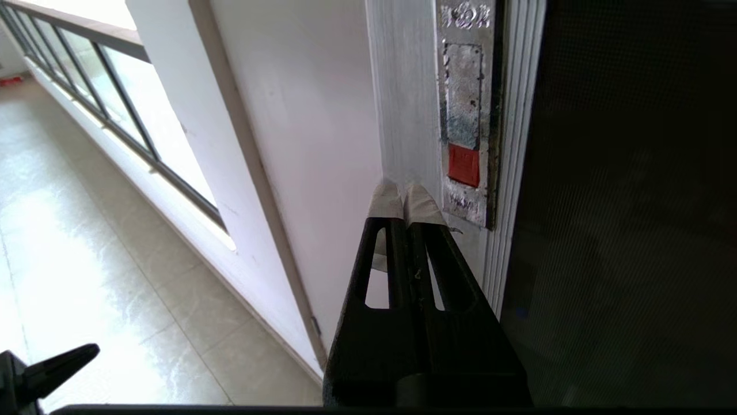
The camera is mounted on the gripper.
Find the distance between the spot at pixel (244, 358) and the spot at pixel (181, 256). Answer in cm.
80.9 cm
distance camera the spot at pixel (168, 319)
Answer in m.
1.803 m
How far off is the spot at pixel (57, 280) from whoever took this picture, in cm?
208.3 cm
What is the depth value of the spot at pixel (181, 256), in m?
2.096 m
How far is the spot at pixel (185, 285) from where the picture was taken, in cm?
193.9 cm
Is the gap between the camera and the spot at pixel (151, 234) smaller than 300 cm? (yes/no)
yes
